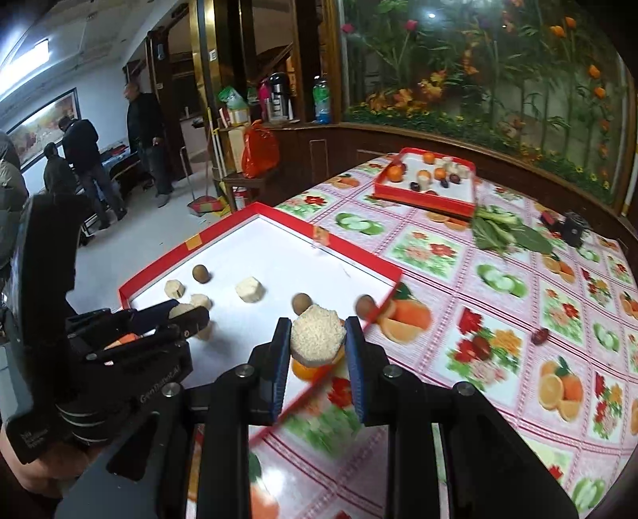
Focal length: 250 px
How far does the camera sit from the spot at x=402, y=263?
Roughly 12.2 inches
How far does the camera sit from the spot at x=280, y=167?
Roughly 58.4 inches
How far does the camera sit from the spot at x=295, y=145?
Roughly 54.5 inches
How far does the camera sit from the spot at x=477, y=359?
Roughly 7.6 inches
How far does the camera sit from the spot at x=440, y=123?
Roughly 39.8 inches
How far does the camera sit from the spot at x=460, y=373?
Roughly 7.3 inches
